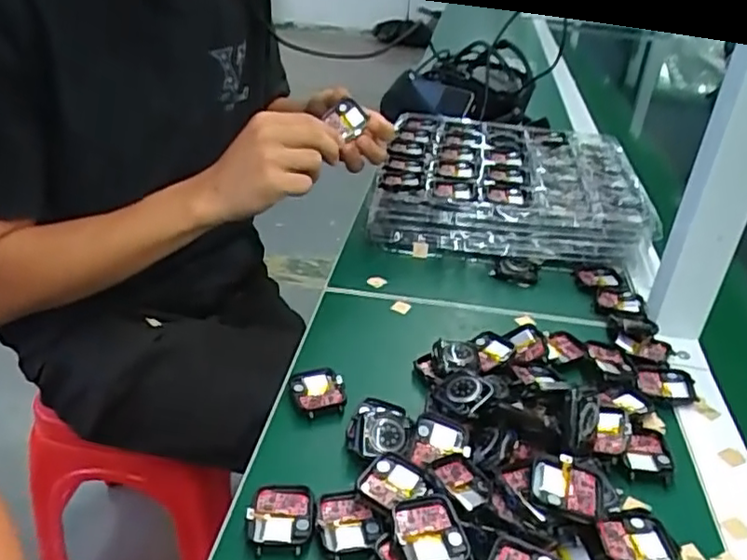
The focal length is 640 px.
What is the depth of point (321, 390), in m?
0.47
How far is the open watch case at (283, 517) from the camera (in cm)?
37.9
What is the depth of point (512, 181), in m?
0.71
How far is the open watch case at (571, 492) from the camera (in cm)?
37.6
